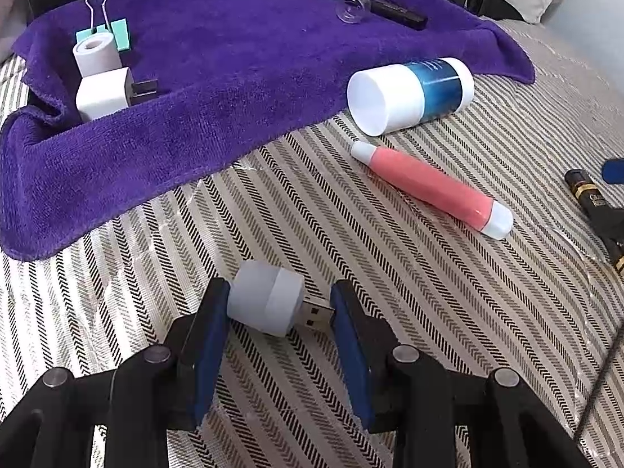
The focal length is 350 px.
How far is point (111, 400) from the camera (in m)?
0.056
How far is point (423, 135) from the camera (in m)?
0.185
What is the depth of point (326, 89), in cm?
17.1
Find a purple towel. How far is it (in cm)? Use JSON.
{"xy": [229, 64], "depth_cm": 21.2}
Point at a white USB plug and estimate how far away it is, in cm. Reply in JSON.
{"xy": [272, 301], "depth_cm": 10.6}
